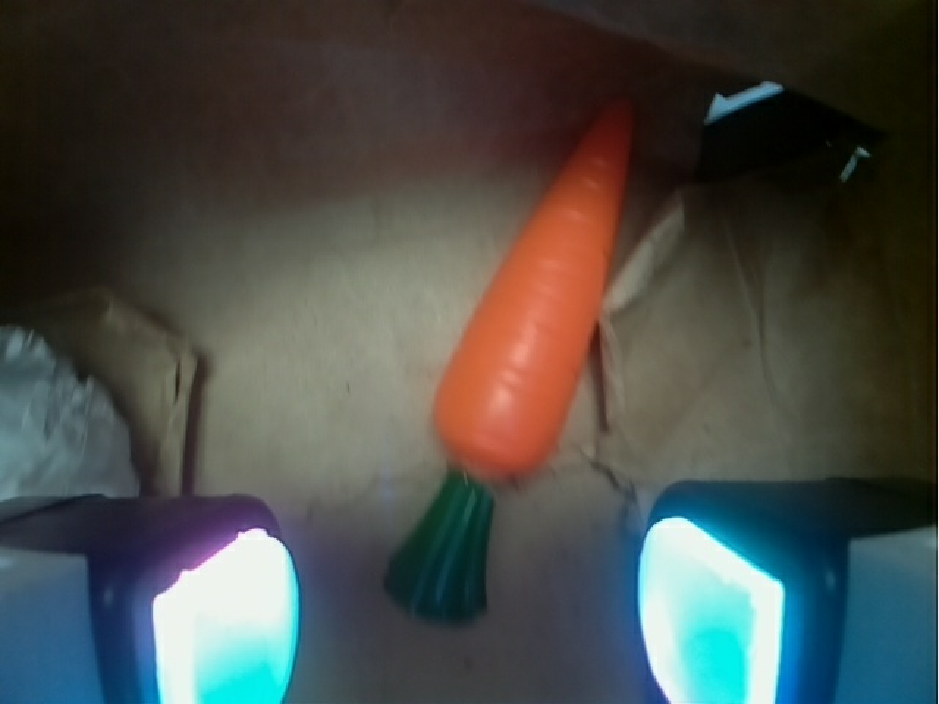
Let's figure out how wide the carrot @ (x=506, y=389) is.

24 millimeters.

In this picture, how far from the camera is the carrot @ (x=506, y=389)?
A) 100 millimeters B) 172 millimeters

A)

